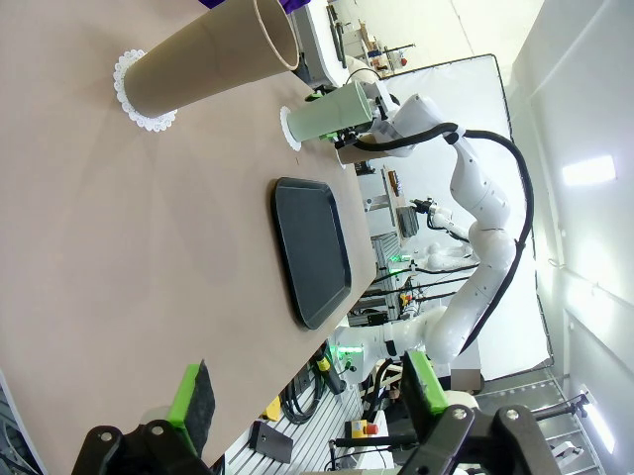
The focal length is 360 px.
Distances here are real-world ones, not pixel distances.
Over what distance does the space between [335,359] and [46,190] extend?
0.93 m

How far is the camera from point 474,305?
0.87 meters

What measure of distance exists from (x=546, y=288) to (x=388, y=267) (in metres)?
2.31

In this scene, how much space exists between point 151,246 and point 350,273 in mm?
623

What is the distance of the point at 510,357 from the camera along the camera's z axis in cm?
294.2

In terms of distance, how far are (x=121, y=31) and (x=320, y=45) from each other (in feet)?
3.76

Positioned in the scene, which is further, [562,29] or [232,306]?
[562,29]

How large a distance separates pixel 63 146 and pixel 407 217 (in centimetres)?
218.6

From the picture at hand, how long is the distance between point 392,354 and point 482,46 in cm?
393.3

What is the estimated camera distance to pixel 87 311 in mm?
227

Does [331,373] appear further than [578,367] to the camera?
No

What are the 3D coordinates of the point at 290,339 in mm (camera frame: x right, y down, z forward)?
(-31, 145, 538)

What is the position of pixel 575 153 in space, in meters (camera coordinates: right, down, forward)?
(2.513, -0.873, 2.695)

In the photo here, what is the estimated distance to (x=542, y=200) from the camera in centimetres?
335.6

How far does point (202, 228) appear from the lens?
38.5 centimetres

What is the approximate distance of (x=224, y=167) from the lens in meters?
0.45

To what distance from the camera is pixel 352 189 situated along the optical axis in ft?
3.96

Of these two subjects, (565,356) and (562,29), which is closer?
(562,29)

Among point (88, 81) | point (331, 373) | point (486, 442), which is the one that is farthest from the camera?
point (331, 373)

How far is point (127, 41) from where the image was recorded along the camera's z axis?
0.30 meters

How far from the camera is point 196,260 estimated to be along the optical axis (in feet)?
1.20

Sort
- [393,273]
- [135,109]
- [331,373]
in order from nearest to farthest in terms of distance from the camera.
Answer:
[135,109], [331,373], [393,273]

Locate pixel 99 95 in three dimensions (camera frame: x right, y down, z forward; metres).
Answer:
(-0.189, -0.134, 0.263)
